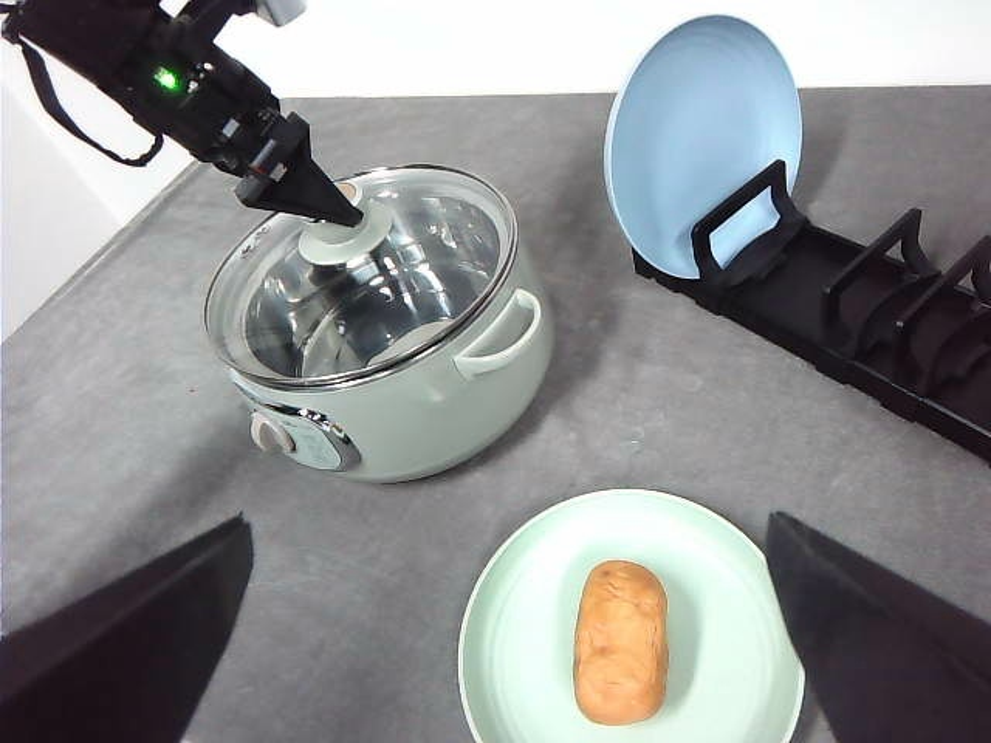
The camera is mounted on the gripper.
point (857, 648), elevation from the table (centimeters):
34.6
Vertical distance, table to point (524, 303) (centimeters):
11.2
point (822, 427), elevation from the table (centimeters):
0.0
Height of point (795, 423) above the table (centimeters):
0.0
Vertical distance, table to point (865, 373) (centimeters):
2.1
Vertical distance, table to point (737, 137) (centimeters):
8.5
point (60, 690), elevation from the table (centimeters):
38.2
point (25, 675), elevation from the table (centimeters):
38.6
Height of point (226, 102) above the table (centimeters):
28.2
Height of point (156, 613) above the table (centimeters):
37.3
